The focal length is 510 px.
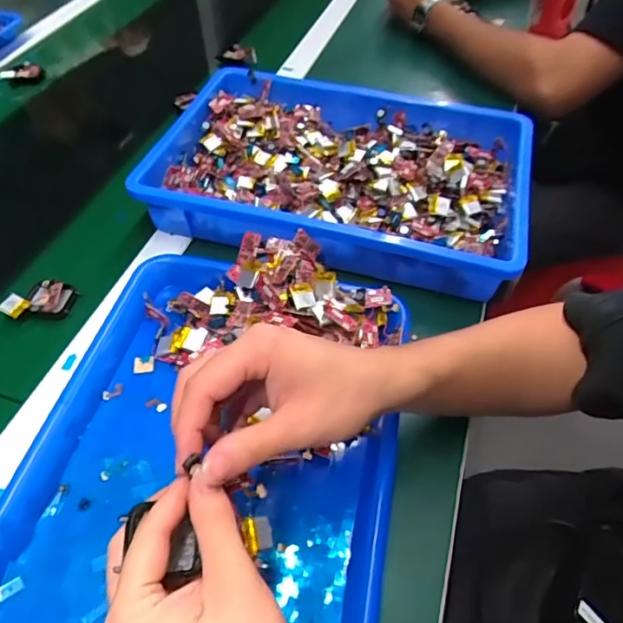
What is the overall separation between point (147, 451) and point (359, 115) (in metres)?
0.44

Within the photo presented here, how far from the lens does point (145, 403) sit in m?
0.40

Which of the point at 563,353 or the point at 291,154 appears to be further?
the point at 291,154

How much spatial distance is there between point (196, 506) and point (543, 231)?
0.80m

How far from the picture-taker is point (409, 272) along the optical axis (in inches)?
18.24

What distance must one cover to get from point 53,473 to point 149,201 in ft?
0.81

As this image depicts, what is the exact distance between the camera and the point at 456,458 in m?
0.37

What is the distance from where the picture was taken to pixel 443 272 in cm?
44.5

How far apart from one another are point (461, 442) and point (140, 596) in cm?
23.9

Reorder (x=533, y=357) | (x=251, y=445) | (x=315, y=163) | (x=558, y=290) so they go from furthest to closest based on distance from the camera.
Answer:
(x=558, y=290)
(x=315, y=163)
(x=533, y=357)
(x=251, y=445)

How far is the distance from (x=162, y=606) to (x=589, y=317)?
0.32 metres

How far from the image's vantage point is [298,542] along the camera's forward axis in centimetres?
34.1

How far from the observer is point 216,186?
54.7 cm

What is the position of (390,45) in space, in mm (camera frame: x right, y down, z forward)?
(118, -396, 759)

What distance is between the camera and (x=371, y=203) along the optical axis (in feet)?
1.72

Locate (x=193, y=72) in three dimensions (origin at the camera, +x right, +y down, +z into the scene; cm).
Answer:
(-29.9, -60.4, 128.6)

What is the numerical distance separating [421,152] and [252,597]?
1.480ft

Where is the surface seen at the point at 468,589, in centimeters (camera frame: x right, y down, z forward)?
(13.5, 23.8, 43.5)

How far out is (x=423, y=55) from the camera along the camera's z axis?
29.56 inches

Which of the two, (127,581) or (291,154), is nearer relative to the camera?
(127,581)

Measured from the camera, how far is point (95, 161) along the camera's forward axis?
1304mm

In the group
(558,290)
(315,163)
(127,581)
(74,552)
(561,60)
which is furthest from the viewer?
(558,290)

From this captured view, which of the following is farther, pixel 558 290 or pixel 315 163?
pixel 558 290
